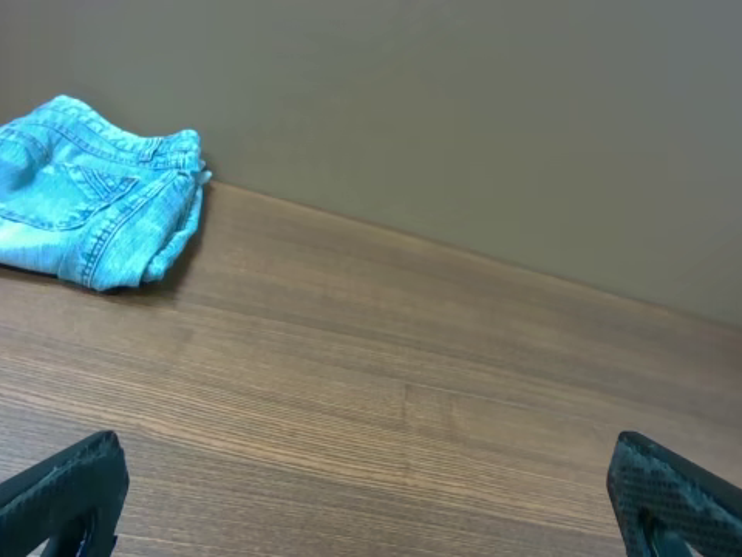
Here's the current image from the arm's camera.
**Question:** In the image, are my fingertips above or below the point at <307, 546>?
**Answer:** above

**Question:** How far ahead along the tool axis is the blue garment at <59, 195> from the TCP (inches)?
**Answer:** 13.3 inches

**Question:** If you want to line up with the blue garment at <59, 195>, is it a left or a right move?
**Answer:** left

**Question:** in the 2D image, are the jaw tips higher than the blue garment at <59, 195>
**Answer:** no

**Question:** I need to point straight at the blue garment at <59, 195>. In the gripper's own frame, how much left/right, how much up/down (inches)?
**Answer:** 10.4 inches to the left, 1.9 inches down

